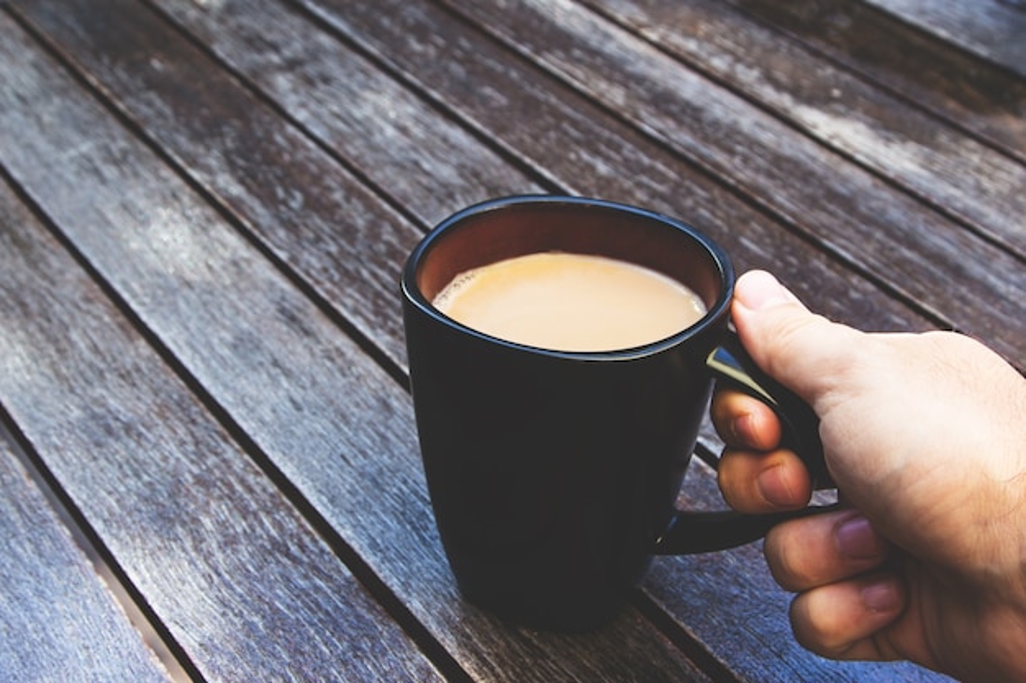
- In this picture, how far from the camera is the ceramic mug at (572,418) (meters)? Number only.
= 0.441
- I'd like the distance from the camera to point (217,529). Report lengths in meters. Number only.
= 0.534
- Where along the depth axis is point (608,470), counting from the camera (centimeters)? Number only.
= 45.6
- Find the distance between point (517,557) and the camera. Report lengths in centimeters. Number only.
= 48.2
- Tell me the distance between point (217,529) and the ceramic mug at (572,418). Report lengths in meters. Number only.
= 0.150
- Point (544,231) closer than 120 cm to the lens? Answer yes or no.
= Yes.
